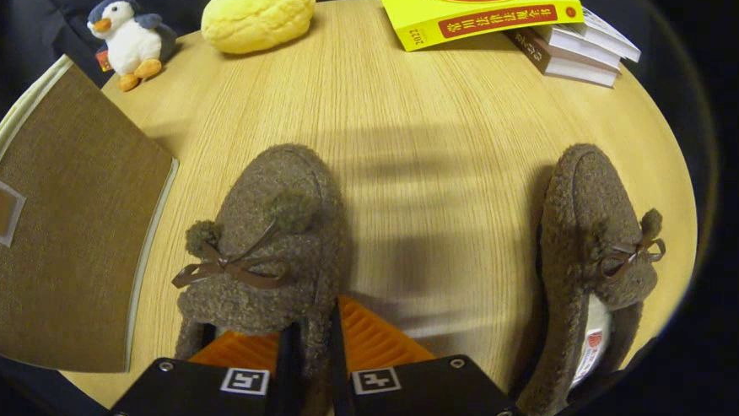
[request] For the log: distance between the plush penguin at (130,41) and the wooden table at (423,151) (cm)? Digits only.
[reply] 50.2
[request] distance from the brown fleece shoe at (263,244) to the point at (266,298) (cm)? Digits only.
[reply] 2.9
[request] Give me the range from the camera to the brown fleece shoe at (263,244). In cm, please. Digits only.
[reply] 11.8
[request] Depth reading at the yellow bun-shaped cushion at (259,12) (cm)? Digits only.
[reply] 23.3
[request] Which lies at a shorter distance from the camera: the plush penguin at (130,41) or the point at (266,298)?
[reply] point at (266,298)
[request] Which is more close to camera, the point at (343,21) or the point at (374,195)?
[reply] point at (374,195)
